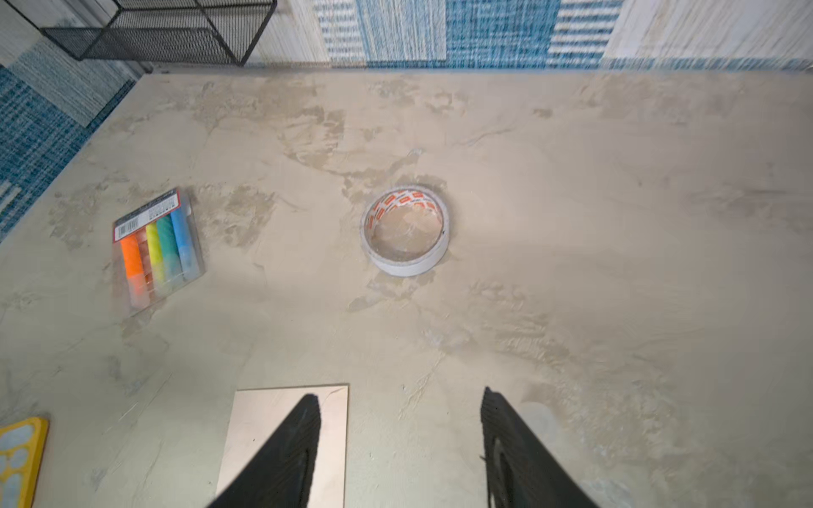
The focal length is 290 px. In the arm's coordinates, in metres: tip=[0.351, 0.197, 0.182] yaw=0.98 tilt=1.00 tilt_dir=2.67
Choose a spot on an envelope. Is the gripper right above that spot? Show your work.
Envelope: at (260, 418)
Going straight down, the gripper lands at: (432, 420)
Offset right in the image ≈ -0.154 m
Offset up in the image ≈ 0.002 m
Image right, in the arm's axes = (cos(yaw), sin(yaw)) = (cos(0.98), sin(0.98)) = (0.557, 0.830)
Image up, in the arm's axes = (-sin(yaw), cos(yaw)) = (-0.830, 0.557)
Move = offset right · image right + offset up · image up = -0.154 · (0.557, 0.830) + 0.002 · (-0.830, 0.557) = (-0.087, -0.127) m
Target = tip + move = (0.351, 0.197) + (-0.087, -0.127) = (0.264, 0.070) m
Distance to move = √((-0.087)² + (-0.127)²) = 0.154 m
Lined up (within 0.02 m)? 0.154 ≥ 0.02, so no
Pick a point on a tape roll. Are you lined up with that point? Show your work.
Tape roll: at (405, 230)
Going straight down, the gripper lands at: (432, 420)
Offset right in the image ≈ -0.020 m
Offset up in the image ≈ 0.171 m
Image right, in the arm's axes = (cos(yaw), sin(yaw)) = (cos(0.98), sin(0.98)) = (0.557, 0.830)
Image up, in the arm's axes = (-sin(yaw), cos(yaw)) = (-0.830, 0.557)
Move = offset right · image right + offset up · image up = -0.020 · (0.557, 0.830) + 0.171 · (-0.830, 0.557) = (-0.153, 0.079) m
Target = tip + move = (0.351, 0.197) + (-0.153, 0.079) = (0.198, 0.276) m
Distance to move = √((-0.153)² + 0.079²) = 0.172 m
Lined up (within 0.02 m)? 0.172 ≥ 0.02, so no
